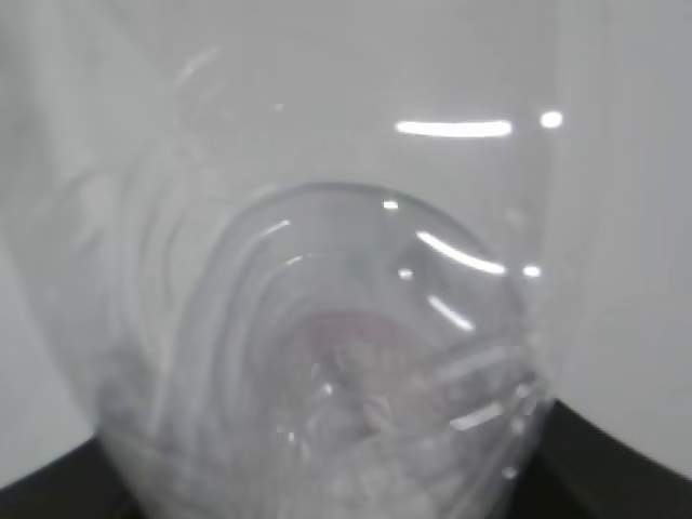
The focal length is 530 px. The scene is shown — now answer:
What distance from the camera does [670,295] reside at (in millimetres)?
245

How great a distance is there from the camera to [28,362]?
27.4 centimetres

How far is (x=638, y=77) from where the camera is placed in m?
0.26

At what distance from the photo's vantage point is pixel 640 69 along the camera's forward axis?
0.26 metres

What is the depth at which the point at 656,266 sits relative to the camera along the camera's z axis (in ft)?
0.81

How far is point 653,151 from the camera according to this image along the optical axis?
0.25m

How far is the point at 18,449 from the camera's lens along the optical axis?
270mm

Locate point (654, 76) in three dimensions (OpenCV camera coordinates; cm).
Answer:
(14.6, -7.8, 25.6)

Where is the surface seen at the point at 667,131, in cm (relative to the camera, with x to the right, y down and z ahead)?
(15.0, -5.1, 25.1)

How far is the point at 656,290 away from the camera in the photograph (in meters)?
0.25

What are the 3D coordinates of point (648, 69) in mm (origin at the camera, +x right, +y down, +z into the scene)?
(144, -82, 257)

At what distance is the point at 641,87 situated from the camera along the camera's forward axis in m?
0.26
